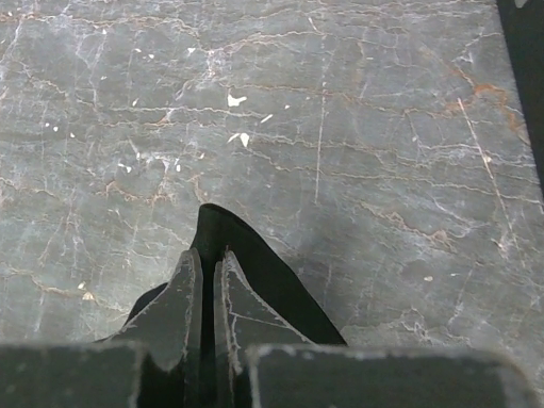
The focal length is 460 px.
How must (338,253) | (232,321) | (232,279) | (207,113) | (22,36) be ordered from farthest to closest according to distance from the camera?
(22,36)
(207,113)
(338,253)
(232,279)
(232,321)

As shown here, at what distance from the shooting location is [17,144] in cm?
28.4

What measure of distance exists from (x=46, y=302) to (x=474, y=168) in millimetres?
248

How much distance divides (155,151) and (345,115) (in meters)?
0.112

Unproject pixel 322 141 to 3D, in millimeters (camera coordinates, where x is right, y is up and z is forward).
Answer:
(27, 35, 261)

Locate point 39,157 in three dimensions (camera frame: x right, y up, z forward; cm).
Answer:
(-14.9, 3.0, 28.0)

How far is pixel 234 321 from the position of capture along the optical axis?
8.8 cm

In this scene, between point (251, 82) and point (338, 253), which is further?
point (251, 82)

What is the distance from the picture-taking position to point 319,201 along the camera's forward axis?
0.254 metres

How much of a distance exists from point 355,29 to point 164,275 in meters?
0.179

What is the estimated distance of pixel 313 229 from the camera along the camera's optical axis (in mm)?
251

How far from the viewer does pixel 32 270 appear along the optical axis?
0.863 feet

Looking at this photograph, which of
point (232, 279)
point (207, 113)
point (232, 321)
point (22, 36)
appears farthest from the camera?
point (22, 36)

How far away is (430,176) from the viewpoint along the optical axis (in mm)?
251

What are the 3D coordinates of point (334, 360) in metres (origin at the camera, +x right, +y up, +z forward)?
(0.004, -0.012, 0.035)

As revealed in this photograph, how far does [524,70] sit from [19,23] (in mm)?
314

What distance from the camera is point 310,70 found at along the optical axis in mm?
272

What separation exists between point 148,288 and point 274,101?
12.9 centimetres

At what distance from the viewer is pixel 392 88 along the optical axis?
10.38 inches

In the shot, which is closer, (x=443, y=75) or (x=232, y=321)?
(x=232, y=321)

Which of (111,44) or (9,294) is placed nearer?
(9,294)

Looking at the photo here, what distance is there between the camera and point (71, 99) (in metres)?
0.286

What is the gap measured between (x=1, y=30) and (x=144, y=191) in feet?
0.553
